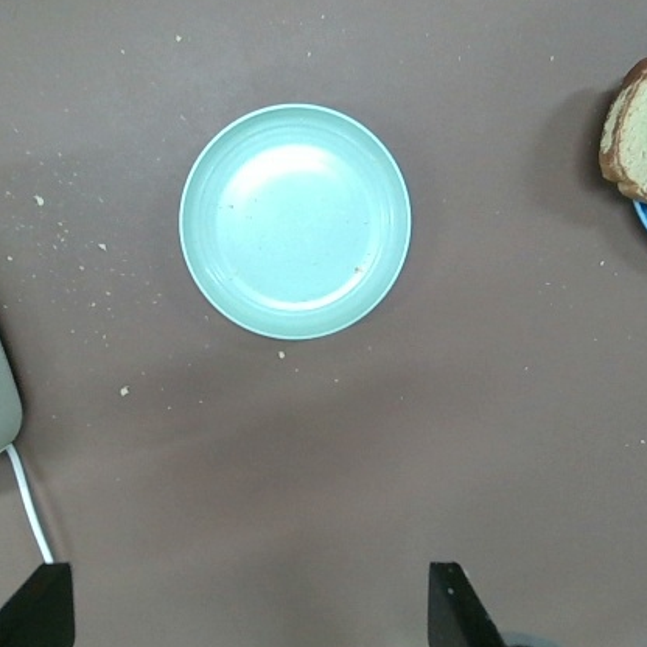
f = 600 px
Tell me the width of the plate near (294, 212) in the real world.
7.8 in
